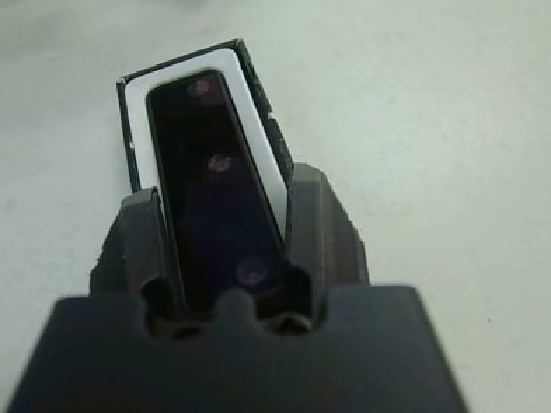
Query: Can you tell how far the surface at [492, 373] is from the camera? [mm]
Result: 110 mm.
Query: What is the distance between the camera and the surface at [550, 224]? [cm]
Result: 12.6 cm.
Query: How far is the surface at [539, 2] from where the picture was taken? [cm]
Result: 16.4 cm.
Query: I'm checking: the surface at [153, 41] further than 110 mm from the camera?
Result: Yes.
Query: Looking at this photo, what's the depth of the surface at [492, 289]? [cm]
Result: 11.9 cm.
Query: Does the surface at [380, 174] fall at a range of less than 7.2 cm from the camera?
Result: No.
